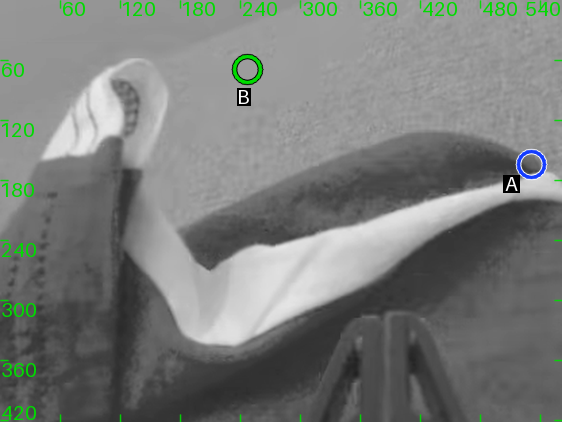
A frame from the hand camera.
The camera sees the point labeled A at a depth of 16 cm.
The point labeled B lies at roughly 33 cm from the camera.
